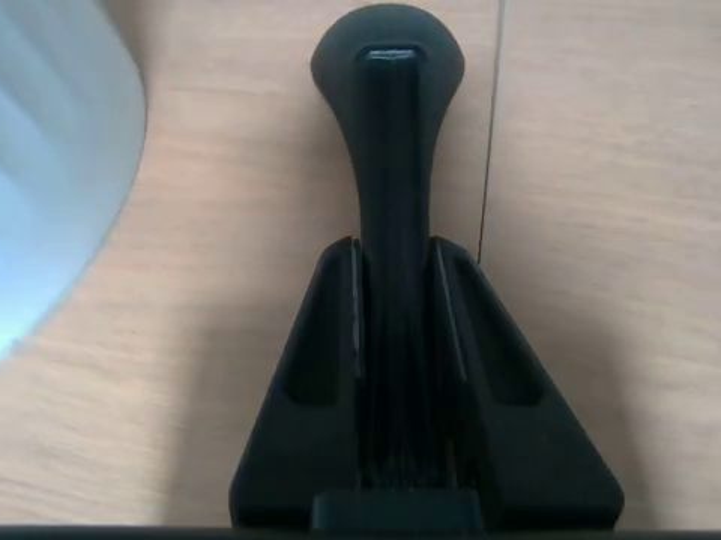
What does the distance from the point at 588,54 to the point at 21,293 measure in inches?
7.81

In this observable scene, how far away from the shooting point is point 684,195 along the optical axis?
14.7 cm

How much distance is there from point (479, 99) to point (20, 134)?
13.8cm

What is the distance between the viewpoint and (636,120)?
0.155 metres

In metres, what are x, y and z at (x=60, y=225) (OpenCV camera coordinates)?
(-0.094, -0.014, 0.152)

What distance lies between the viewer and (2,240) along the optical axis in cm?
13.8

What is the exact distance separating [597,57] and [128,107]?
0.160 m

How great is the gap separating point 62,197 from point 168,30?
8.1 centimetres

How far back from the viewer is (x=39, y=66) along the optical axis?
0.134 meters

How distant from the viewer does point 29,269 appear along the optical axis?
0.149m

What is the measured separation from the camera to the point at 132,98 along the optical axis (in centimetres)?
17.0

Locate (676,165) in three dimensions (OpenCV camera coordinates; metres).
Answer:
(0.097, -0.032, 0.149)

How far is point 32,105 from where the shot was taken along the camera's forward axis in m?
0.134

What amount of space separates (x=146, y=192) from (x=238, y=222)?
1.42 inches

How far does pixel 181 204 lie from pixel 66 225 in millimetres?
35

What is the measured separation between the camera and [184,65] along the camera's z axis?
181 millimetres

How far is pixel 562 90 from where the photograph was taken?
0.161m

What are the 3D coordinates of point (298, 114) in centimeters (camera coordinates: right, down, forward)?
(-2.2, -5.4, 16.9)
